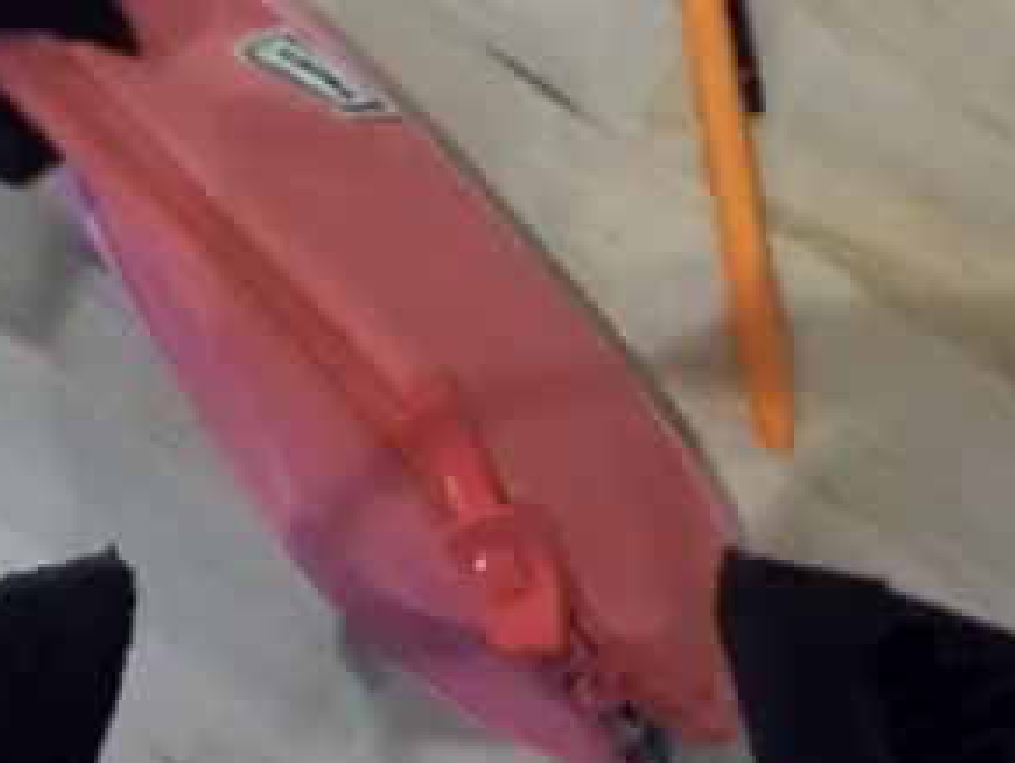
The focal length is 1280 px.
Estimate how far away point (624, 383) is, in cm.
29.2
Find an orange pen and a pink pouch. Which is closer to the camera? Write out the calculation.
Orange pen: pixel (726, 75), depth ≈ 30.4 cm
Pink pouch: pixel (484, 495), depth ≈ 23.7 cm
Compare the depths: 23.7 < 30.4
Answer: pink pouch
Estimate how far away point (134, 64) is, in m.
0.264
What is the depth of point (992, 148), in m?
0.301
